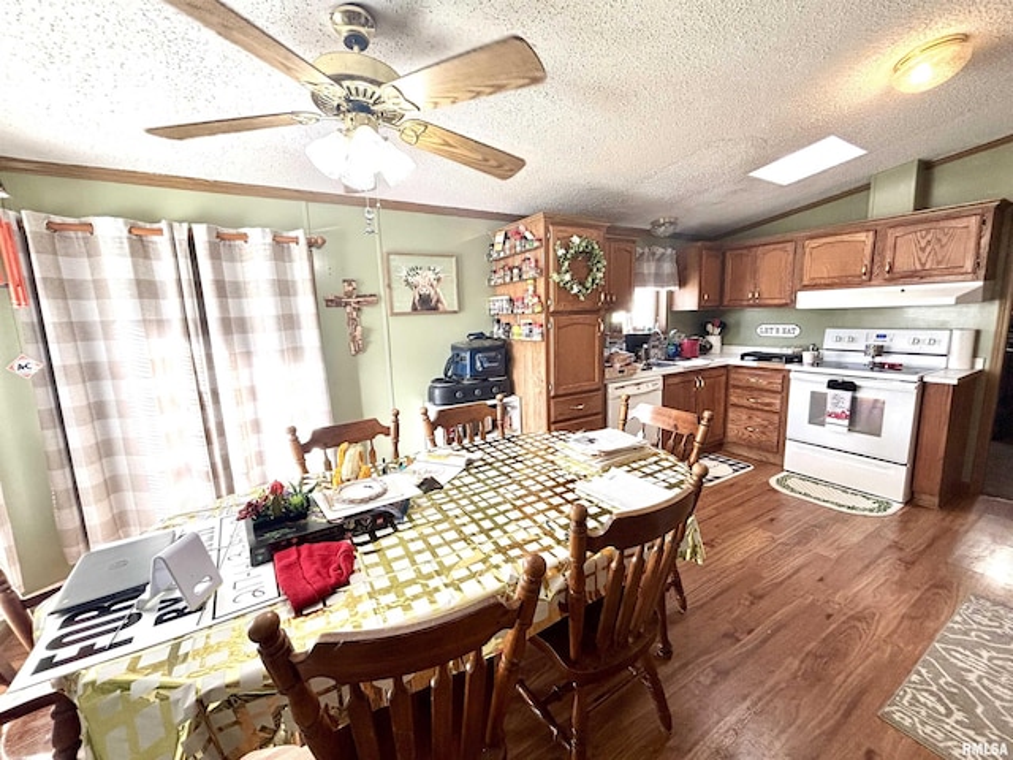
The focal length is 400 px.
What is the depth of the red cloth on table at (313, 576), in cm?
100.6
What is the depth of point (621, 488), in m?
1.407
